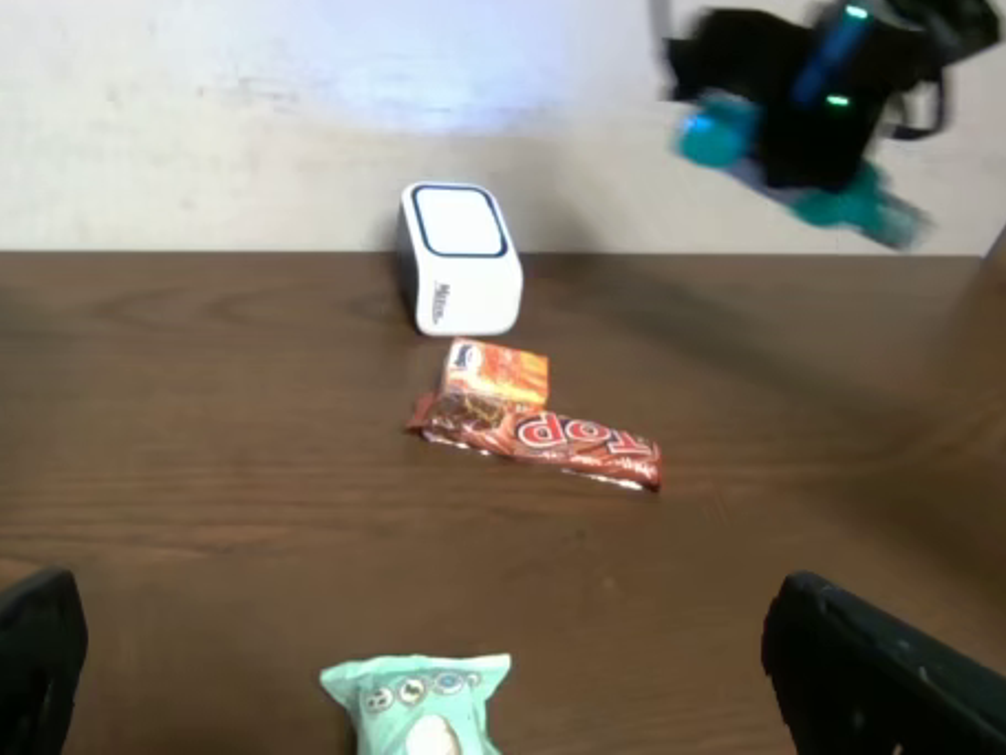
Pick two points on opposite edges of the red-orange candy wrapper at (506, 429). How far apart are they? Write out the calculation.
Physical span ≈ 16.7 cm
Edge pixels: (415, 408), (658, 464)
Span in pixels = sqrt((658 - 415)^2 + (464 - 408)^2) = 249 px
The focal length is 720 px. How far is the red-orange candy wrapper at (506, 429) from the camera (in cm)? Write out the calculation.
Depth = focal length * physical span / span in pixels = 720 * 16.7 / 249 = 48.3 cm
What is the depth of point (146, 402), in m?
0.470
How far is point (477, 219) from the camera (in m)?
0.597
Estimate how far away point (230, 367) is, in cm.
51.5
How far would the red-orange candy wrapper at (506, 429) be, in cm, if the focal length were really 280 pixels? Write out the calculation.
Depth = focal length * physical span / span in pixels = 280 * 16.7 / 249 = 18.8 cm
